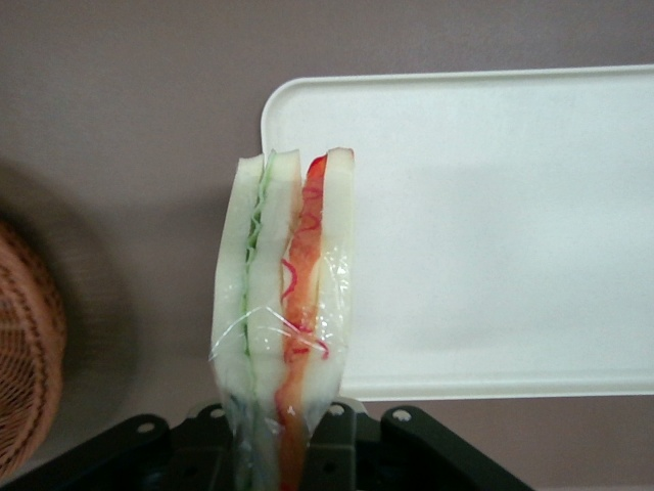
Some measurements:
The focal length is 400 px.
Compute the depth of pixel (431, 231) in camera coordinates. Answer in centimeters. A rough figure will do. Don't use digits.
thirty-two centimetres
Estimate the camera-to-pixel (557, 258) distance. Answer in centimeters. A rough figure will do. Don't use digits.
thirty-three centimetres
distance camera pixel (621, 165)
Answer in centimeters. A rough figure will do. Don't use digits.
thirty-one centimetres
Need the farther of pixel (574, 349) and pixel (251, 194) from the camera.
pixel (574, 349)
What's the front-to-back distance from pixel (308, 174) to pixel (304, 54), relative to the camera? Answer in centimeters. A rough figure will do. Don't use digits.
twelve centimetres
